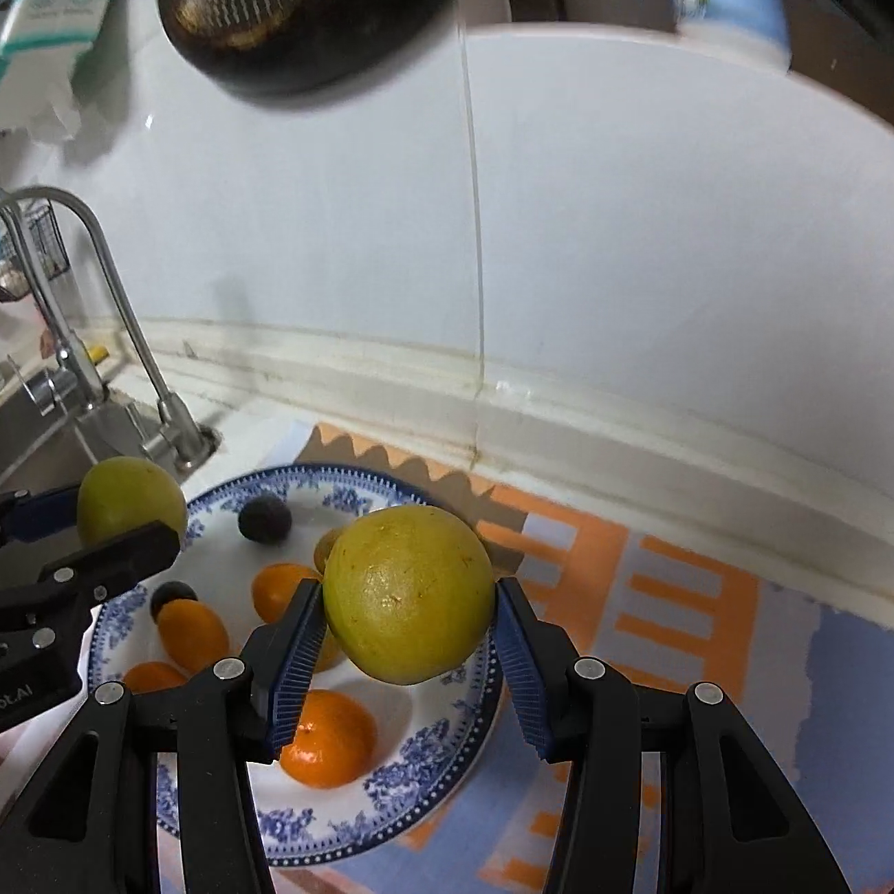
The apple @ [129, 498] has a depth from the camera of 13 centimetres.
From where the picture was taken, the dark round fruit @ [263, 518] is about 22 centimetres away.
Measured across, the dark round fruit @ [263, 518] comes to 3 centimetres.
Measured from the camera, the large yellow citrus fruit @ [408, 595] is 10 centimetres away.
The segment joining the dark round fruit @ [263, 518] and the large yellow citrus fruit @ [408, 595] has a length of 14 centimetres.
